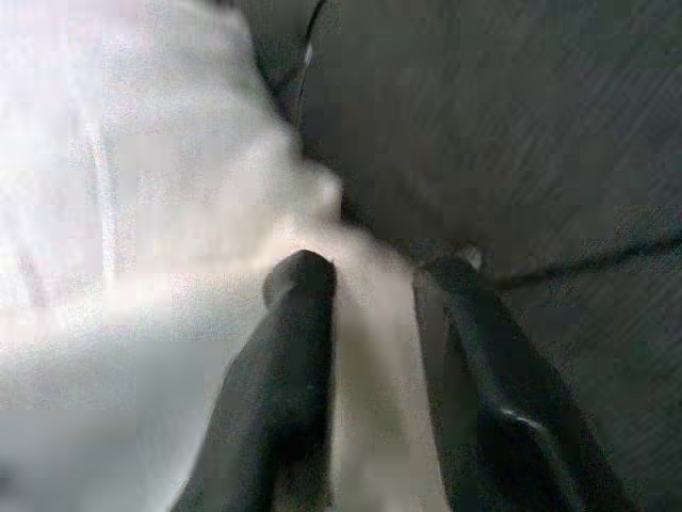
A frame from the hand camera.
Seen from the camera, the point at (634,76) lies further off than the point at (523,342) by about 0.063 m.
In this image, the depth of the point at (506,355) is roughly 0.062 m.
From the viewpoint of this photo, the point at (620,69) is 0.132 m away.
